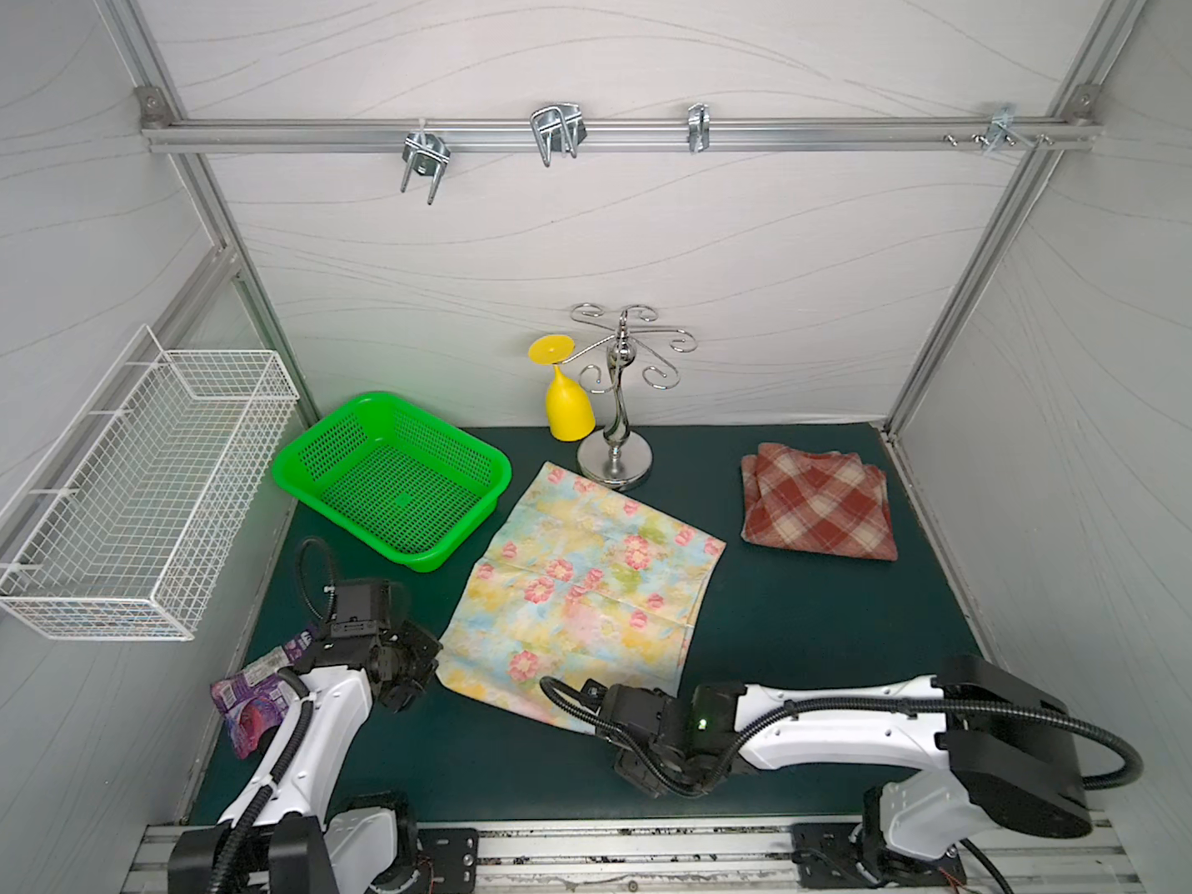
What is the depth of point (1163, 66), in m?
0.696
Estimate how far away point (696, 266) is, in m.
0.995
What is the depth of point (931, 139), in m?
0.818
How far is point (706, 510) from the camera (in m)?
1.096
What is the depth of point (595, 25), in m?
0.744
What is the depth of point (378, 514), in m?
1.095
